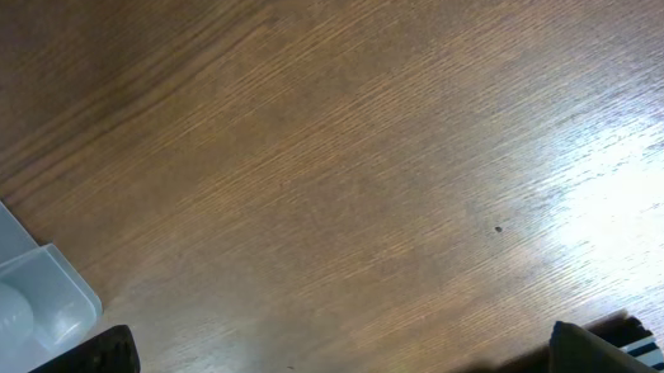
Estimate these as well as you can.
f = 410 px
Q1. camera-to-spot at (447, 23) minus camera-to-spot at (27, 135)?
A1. About -4.2 centimeters.

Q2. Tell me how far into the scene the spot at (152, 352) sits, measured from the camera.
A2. Looks like 35.1 centimeters.

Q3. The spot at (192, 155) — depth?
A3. The depth is 29.7 centimeters.

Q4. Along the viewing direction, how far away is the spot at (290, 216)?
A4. It's about 30.5 centimeters away.

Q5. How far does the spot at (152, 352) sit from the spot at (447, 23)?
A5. Roughly 34.6 centimeters in a straight line.

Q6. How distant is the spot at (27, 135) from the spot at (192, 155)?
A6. I'd say 12.5 centimeters.

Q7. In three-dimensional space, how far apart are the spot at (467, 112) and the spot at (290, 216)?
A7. They're about 14.4 centimeters apart.

